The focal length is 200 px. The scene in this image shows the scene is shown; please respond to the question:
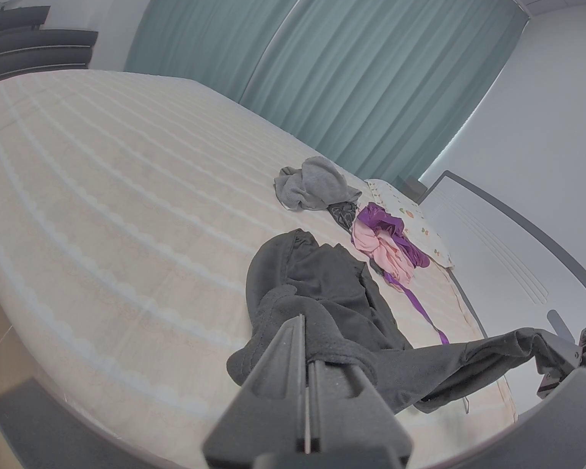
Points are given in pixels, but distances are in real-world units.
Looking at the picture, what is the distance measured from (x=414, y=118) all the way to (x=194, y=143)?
5.379ft

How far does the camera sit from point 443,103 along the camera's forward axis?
1.14 metres

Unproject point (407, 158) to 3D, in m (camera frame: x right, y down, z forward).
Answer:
(0.989, -0.653, 1.464)

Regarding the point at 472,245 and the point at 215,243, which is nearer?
the point at 215,243

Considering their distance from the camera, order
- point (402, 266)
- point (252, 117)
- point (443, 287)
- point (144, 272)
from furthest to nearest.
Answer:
point (252, 117)
point (443, 287)
point (402, 266)
point (144, 272)

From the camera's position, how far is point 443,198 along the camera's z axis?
108.3 centimetres

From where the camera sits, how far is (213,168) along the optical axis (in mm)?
441

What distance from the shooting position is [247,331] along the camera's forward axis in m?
0.23

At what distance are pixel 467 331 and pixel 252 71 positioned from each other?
2.10m

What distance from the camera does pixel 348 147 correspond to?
1.52 meters

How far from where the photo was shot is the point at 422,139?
1.34 m

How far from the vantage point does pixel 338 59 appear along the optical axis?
1152mm

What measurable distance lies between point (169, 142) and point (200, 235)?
1.001ft

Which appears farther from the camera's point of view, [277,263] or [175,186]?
[175,186]

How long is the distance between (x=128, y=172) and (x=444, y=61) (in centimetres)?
204.7

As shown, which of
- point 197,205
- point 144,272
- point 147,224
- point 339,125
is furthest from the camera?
point 339,125

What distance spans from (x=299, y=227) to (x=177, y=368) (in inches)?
13.95

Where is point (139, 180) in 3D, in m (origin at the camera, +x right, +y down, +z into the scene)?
(-0.269, -0.089, 0.290)

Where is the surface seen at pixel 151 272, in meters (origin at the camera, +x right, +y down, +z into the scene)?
(-0.171, 0.048, 0.210)

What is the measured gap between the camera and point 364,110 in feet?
4.35

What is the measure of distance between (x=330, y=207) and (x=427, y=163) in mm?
1456

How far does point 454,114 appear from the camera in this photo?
1.15m
